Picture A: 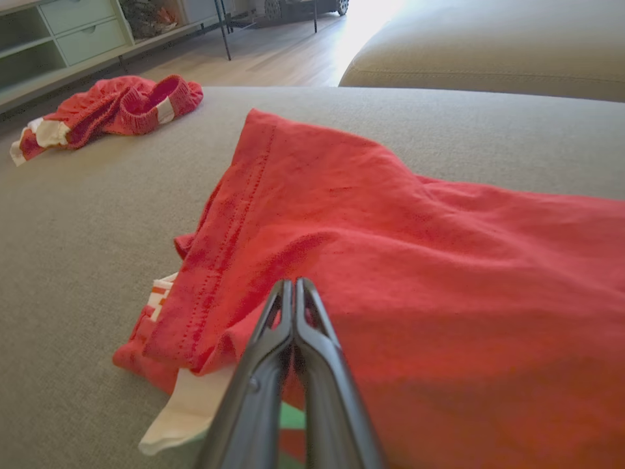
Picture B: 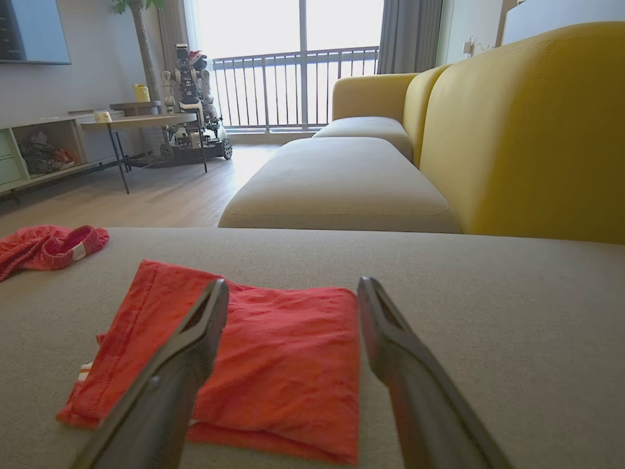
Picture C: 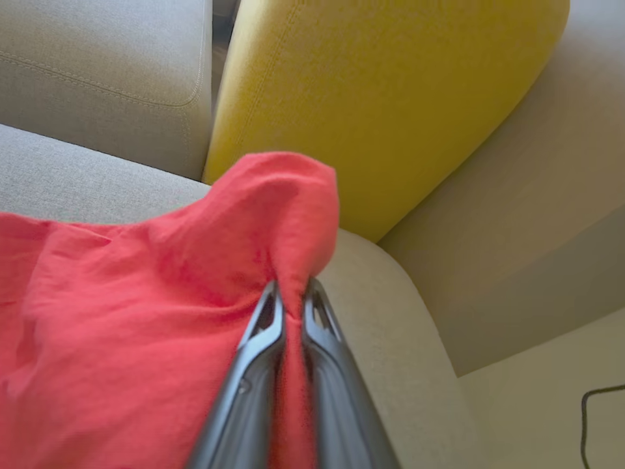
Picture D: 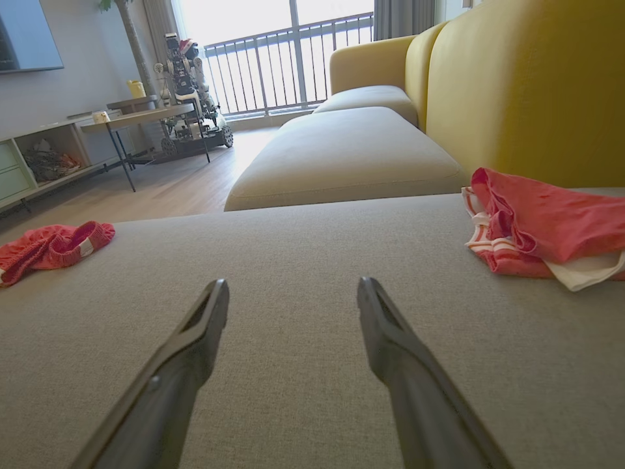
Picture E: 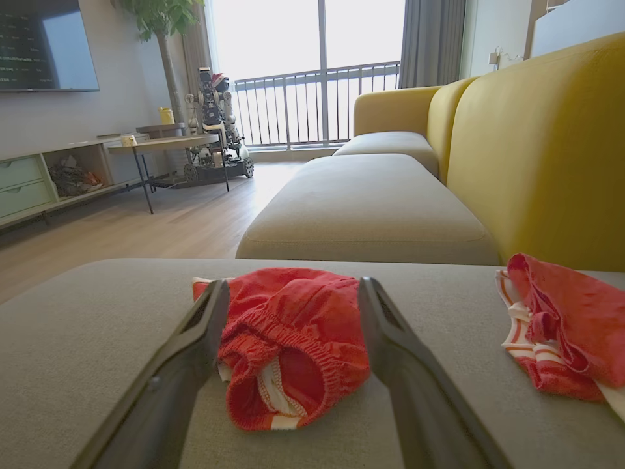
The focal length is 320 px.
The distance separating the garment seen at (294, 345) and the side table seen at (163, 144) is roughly 239.8 cm.
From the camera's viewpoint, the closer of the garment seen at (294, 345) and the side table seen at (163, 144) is the garment.
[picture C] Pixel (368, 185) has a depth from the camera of 45.0 cm.
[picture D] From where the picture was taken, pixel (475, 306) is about 26.8 cm away.
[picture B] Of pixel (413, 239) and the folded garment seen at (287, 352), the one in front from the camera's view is the folded garment seen at (287, 352).
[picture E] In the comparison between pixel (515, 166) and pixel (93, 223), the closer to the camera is pixel (515, 166).
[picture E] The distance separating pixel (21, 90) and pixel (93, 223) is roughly 108.4 cm.
